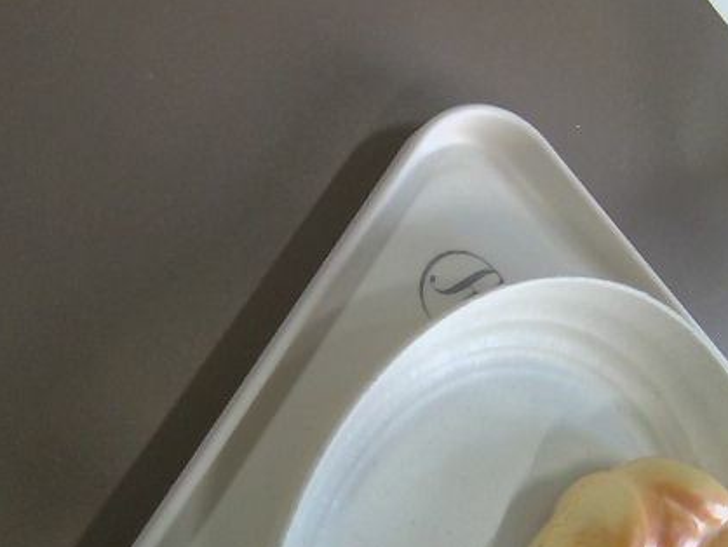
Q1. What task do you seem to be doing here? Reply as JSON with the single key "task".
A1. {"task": "handling a bread-like item on a plate, either placing it or picking it up"}

Q2. Which lies at a shorter distance from the camera: the spot at 298,351 or the spot at 451,108?
A2. the spot at 298,351

Q3. depth from camera for the cream-white tray located at 296,406
A3. about 20 centimetres

Q4. From the camera, how far is the spot at 195,465?
A4. about 18 centimetres

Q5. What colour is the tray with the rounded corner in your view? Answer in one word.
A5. White

Q6. how far away is the round off-white plate located at 436,546 from the camera in this shot
A6. about 21 centimetres

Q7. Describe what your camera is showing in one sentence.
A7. A glossy, golden-brown bread-like item sits on a round pale plate, which rests on a light tray with a dark circular logo, on a plain grey-brown surface.

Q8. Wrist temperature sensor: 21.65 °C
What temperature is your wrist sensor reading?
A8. My wrist sensor reads 21.65 °C.

